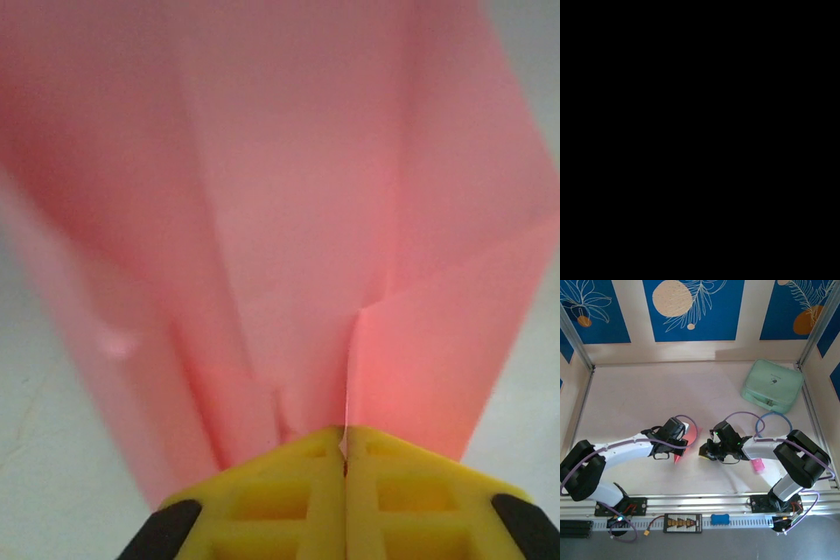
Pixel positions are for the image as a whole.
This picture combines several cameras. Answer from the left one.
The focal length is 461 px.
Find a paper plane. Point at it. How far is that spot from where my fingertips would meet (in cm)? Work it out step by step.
Where the fingertips would meet: at (346, 450), depth: about 9.4 cm
Paper plane: at (315, 210), depth: about 12.8 cm
Ahead = object depth - fingertip depth = 12.8 - 9.4 = 3.4 cm
Right of the fingertips: about -0.8 cm
Down from the fingertips: about -5.4 cm
Distance = sqrt(ahead^2 + right^2 + down^2) = sqrt(3.4^2 + (-0.8)^2 + (-5.4)^2) = 6.4 cm
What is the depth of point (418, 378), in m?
0.133
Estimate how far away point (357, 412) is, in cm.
13.0
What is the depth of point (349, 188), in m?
0.130
